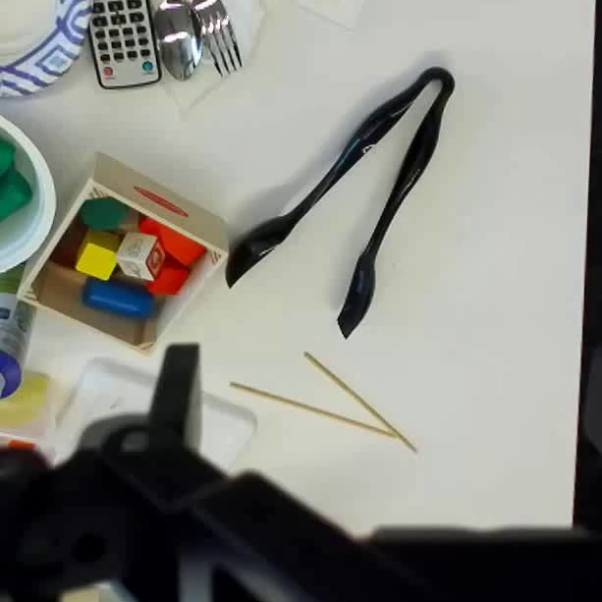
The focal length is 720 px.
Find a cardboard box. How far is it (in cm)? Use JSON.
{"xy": [52, 283], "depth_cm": 64.0}
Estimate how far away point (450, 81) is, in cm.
61.5
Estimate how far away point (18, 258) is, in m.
0.597
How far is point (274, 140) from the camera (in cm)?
64.1
